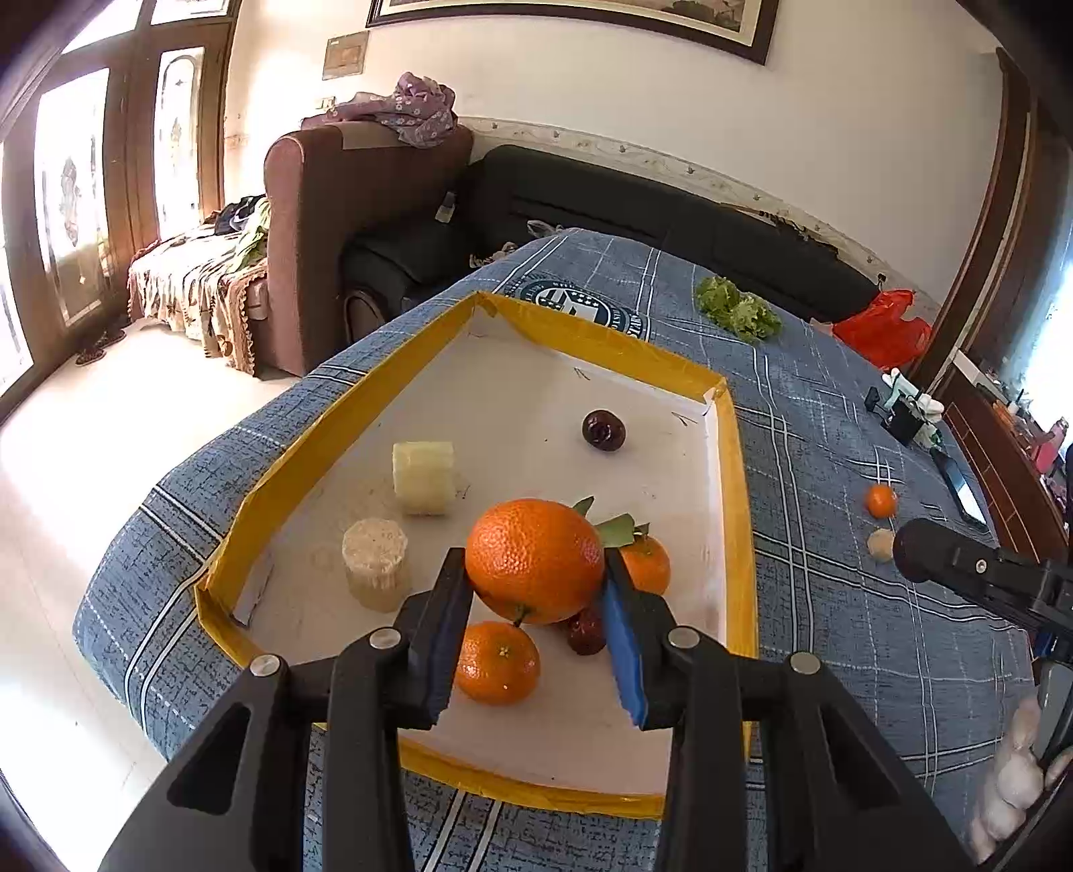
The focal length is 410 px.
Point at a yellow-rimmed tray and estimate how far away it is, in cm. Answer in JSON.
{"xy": [501, 376], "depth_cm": 30.9}
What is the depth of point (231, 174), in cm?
182.7
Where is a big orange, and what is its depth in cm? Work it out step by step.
Pixel: (534, 558)
Opposite edges: (465, 561), (603, 561)
Apparent size = 603 − 465 = 138 px
Actual size ≈ 3.6 cm
Distance from the camera = focal length × actual size ÷ apparent size = 410 × 3.6 ÷ 138 = 10.7 cm
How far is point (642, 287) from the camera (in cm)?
52.5
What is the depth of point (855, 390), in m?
0.494
